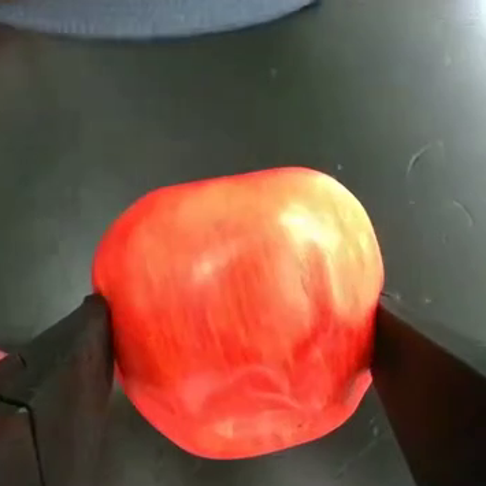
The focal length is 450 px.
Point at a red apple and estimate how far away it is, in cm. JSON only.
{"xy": [237, 260], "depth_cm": 8.8}
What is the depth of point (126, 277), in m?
0.093
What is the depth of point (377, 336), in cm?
9.6
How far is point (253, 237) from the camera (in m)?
0.088
